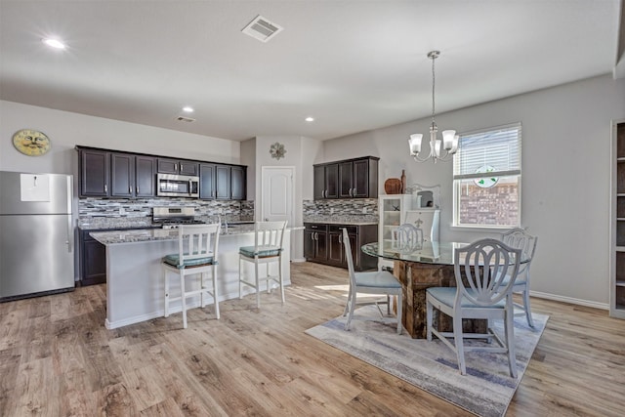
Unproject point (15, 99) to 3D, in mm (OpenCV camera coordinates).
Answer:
(-4163, -1531, 4105)

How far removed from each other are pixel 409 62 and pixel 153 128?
15.6 ft

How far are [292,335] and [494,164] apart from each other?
12.2 ft

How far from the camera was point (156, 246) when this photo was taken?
3.22 m

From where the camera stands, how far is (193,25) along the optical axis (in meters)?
2.48

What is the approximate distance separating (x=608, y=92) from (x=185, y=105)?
5.45 metres

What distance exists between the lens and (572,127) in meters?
3.61

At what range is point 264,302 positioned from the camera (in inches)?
144

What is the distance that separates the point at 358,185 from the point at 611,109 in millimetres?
3544

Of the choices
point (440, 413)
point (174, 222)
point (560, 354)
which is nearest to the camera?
point (440, 413)

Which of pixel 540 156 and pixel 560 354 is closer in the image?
pixel 560 354

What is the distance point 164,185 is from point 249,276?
2.69 meters

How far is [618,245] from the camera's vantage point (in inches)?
126

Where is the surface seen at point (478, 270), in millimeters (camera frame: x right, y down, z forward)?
(1179, 438, 2088)

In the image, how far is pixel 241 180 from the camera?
655 centimetres

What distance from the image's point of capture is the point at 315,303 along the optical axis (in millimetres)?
3623

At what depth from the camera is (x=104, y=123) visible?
5.02 m

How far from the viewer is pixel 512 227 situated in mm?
4090

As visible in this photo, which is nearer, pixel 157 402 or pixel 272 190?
pixel 157 402

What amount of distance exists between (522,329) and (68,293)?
555 centimetres

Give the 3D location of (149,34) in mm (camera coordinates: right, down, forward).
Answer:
(-1435, -1534, 2588)

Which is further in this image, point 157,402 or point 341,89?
point 341,89

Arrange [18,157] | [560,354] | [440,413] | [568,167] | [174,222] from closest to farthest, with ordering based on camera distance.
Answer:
[440,413]
[560,354]
[568,167]
[18,157]
[174,222]
